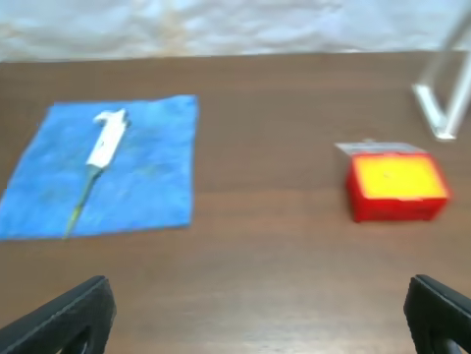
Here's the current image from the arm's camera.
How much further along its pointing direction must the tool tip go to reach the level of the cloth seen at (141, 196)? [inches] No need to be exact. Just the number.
14
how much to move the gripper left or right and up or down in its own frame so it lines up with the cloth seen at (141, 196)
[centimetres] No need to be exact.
19 left, 17 down
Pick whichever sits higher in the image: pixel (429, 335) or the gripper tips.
the gripper tips
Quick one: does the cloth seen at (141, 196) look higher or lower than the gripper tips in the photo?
higher
